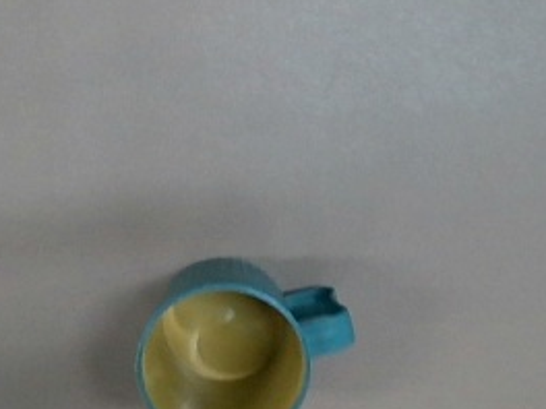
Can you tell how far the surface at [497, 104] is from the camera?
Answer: About 46.0 centimetres.
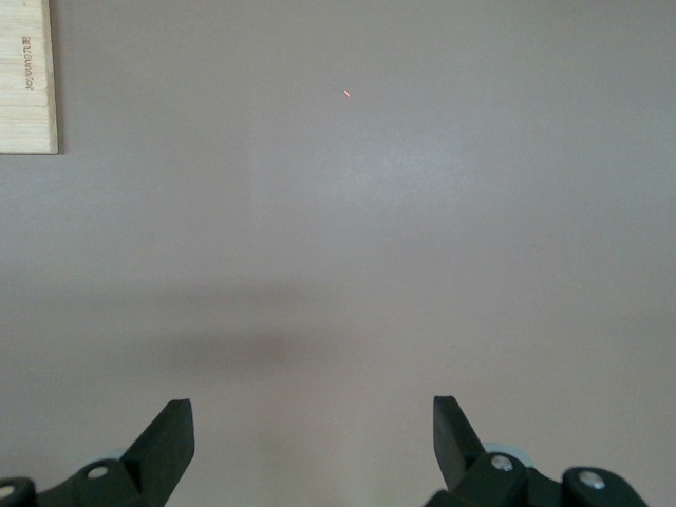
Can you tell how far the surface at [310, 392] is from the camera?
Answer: About 62.8 centimetres.
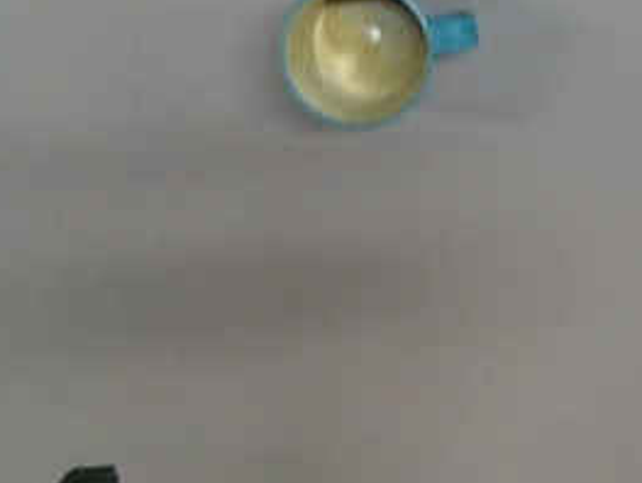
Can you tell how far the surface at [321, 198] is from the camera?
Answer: About 62.1 centimetres.
